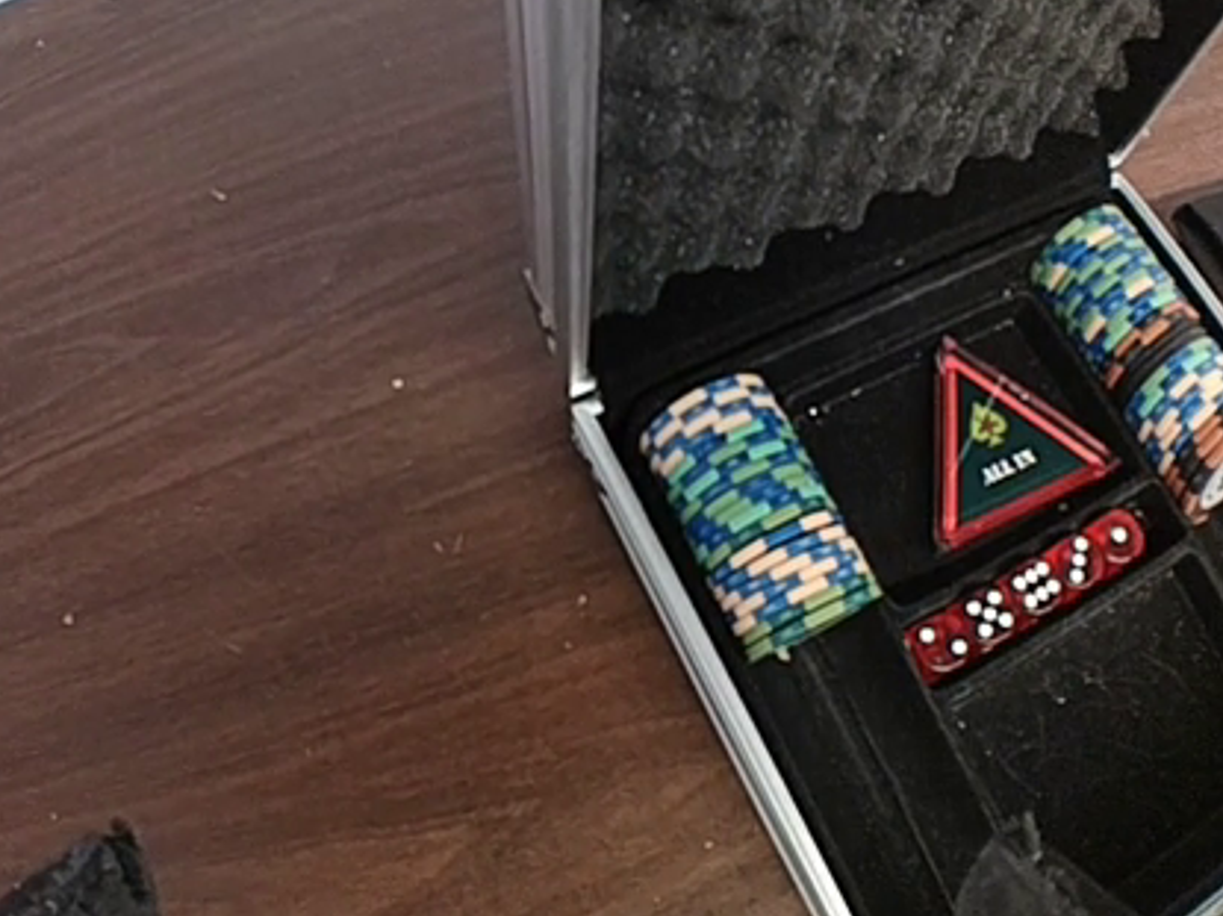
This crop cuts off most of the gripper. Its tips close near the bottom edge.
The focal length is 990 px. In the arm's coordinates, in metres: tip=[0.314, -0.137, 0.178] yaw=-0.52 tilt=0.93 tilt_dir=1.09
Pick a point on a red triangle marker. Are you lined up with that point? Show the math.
Red triangle marker: at (1015, 455)
Going straight down, the gripper lands at: (597, 895)
Offset right in the picture ~ 0.127 m
Offset up in the picture ~ 0.118 m
Picture right, in the arm's axes = (cos(yaw), sin(yaw)) = (cos(-0.52), sin(-0.52)) = (0.868, -0.497)
Picture up, in the arm's axes = (-sin(yaw), cos(yaw)) = (0.497, 0.868)
Move = offset right * picture right + offset up * picture up = 0.127 * (0.868, -0.497) + 0.118 * (0.497, 0.868) = (0.169, 0.039) m
New position = tip + move = (0.314, -0.137) + (0.169, 0.039) = (0.483, -0.098) m
Distance to move = sqrt(0.169**2 + 0.039**2) = 0.173 m
Lined up (within 0.02 m)? 0.173 >= 0.02, so no
